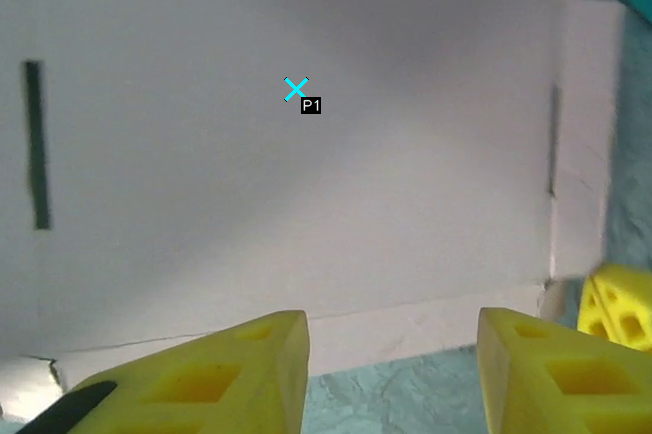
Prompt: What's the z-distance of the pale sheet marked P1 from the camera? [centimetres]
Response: It's 21.0 cm away.

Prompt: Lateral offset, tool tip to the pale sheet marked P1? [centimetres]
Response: 4.3 cm to the left or so.

